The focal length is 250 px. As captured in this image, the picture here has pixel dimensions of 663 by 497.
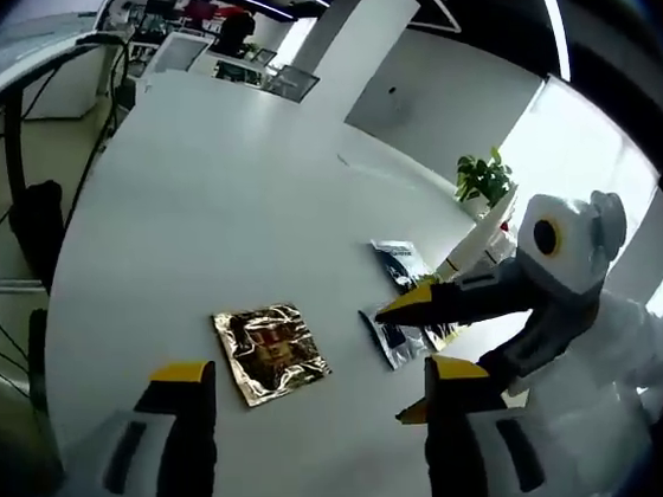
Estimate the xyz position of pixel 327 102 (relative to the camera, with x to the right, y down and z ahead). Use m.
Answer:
(-0.037, -1.742, 2.618)

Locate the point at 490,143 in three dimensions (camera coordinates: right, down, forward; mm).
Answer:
(1755, -1139, 2155)

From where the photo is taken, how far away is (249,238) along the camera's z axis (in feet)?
0.694

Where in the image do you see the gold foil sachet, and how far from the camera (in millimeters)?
(272, 350), 146 millimeters

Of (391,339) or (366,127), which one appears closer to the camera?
(391,339)

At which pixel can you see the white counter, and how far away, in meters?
[200, 212], 0.202 meters

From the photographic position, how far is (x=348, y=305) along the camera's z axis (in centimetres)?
21.4

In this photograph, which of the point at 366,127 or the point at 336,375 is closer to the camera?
the point at 336,375

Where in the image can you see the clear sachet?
[393,336]

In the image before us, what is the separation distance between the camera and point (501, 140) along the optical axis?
206.2cm

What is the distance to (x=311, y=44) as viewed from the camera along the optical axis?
91.72 inches

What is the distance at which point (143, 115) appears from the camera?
0.889 feet

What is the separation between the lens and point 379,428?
13.8cm

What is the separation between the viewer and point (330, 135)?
0.699 metres

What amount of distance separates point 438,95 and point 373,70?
874mm

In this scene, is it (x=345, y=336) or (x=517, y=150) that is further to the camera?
(x=517, y=150)

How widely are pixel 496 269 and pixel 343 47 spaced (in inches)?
117.68

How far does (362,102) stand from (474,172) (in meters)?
2.955

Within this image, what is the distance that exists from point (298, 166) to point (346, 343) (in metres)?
0.299

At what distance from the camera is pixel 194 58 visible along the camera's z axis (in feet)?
3.622
